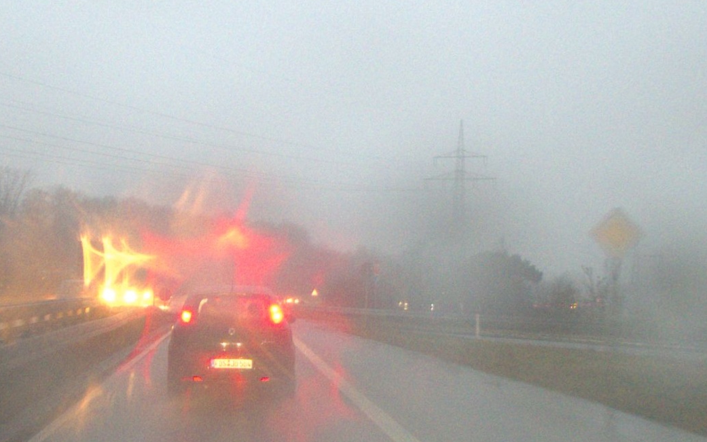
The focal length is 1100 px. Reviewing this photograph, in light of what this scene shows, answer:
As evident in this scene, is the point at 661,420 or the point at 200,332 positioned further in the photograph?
the point at 661,420

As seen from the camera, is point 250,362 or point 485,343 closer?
point 250,362

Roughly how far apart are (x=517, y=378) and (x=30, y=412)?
1097cm

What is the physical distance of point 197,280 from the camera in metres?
12.7

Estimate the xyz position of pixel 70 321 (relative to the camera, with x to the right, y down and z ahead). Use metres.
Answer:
(-5.36, 1.81, 20.42)

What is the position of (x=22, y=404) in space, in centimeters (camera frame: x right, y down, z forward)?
(-372, 198, 1202)

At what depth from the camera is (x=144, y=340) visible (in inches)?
494

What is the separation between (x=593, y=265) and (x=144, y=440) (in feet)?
27.9

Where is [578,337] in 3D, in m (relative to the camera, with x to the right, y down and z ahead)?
(3.57, 1.79, 17.88)

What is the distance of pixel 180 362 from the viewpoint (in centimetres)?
1272

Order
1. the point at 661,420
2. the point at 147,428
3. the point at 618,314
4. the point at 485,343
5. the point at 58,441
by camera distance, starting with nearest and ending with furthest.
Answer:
the point at 58,441, the point at 147,428, the point at 661,420, the point at 618,314, the point at 485,343

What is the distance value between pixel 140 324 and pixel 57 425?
182 cm

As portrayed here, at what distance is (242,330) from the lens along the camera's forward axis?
504 inches

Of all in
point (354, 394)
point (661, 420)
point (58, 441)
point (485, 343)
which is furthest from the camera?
point (485, 343)

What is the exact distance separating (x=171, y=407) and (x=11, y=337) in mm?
3557

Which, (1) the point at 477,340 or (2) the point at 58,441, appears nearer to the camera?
(2) the point at 58,441

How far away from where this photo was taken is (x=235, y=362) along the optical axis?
12742 mm

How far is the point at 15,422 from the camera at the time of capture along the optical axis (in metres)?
10.9

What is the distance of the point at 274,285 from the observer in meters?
12.9

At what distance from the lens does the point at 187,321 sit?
1292cm

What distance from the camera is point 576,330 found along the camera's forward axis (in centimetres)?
1787

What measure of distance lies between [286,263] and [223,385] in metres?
1.55

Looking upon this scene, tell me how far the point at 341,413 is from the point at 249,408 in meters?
1.08
